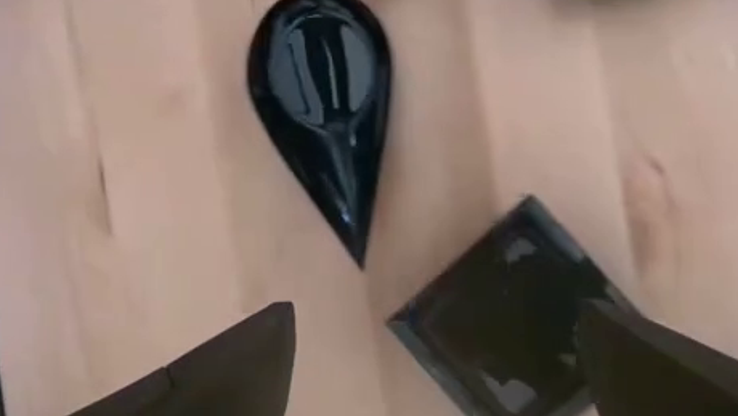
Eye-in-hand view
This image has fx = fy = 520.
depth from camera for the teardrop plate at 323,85 17.0 cm
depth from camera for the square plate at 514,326 16.9 cm
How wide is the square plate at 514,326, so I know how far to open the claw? 6.4 cm
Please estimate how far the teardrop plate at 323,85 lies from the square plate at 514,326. 10.0 cm
